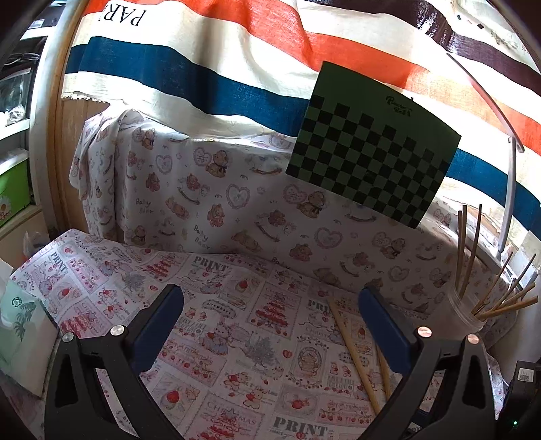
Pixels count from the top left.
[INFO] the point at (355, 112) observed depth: 16.9 cm
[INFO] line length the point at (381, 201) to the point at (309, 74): 18.9 cm
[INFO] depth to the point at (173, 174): 28.1 cm
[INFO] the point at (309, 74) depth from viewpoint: 21.9 cm
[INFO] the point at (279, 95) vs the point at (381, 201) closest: the point at (381, 201)
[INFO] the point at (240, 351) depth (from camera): 18.1 cm
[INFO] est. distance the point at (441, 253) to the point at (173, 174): 42.3 cm
